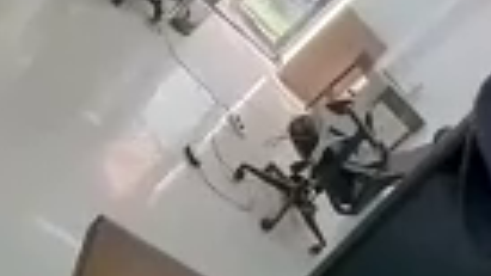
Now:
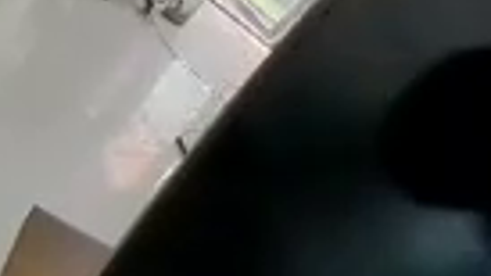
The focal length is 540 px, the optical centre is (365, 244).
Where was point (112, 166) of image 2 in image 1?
[111, 171]
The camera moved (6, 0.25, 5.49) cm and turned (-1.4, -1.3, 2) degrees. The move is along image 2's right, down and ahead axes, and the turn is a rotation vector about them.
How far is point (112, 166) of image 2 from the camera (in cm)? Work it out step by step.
Match in image 1: (111, 171)
Lens distortion: too large to triangulate
Depth ≈ 187.9 cm
